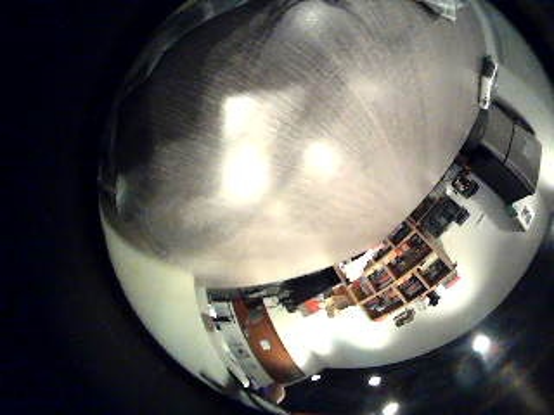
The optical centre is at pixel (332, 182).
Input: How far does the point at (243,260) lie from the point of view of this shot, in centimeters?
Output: Depth: 11.1 cm.
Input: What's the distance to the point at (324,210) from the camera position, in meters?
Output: Maybe 0.126 m.
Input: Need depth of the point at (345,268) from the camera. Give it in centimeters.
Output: Roughly 116.6 cm.
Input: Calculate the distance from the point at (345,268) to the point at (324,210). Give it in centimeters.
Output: Somewhere around 134.9 cm.
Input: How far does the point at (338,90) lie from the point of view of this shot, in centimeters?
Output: It's 6.3 cm away.
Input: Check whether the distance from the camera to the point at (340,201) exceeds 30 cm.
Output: no
